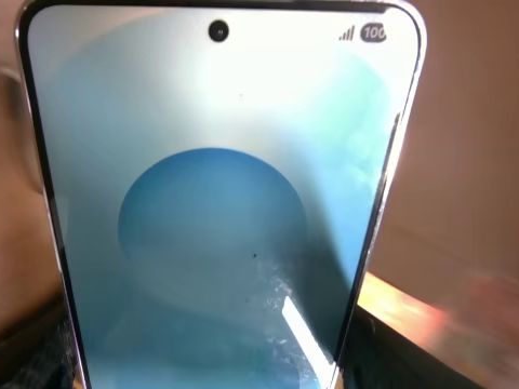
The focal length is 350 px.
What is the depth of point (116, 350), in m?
0.093
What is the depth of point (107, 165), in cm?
7.4
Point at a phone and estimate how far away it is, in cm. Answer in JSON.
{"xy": [218, 107], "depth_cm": 6.9}
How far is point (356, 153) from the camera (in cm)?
7.2
